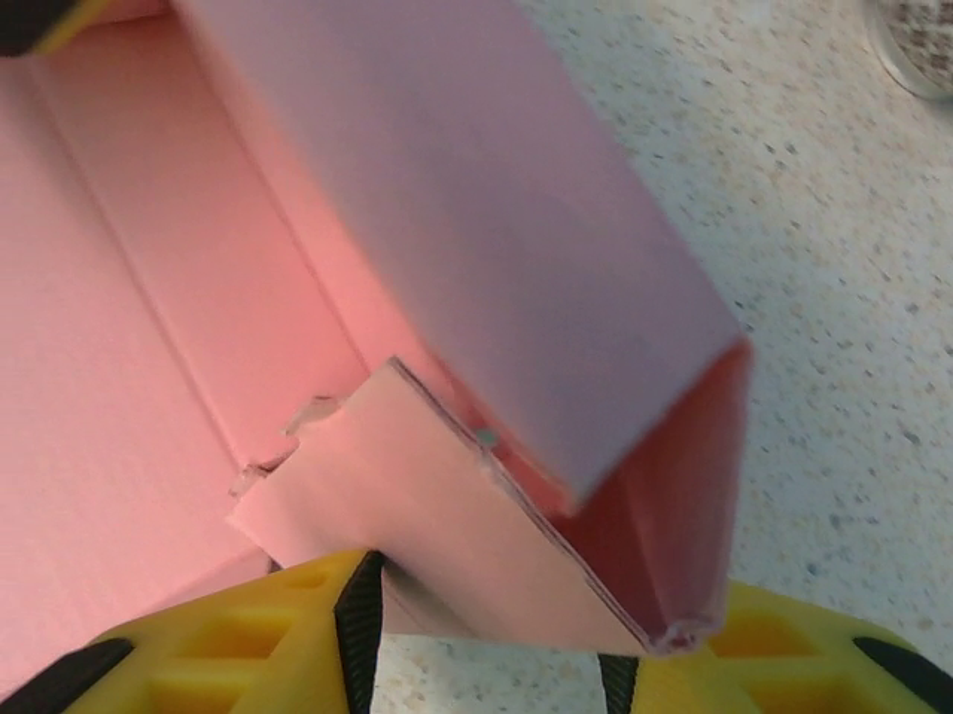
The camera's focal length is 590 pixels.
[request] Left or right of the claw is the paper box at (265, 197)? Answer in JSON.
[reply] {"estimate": "left"}
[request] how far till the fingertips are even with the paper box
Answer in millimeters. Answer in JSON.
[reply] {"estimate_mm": 96}
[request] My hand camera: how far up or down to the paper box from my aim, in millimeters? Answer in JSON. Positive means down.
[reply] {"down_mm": -42}
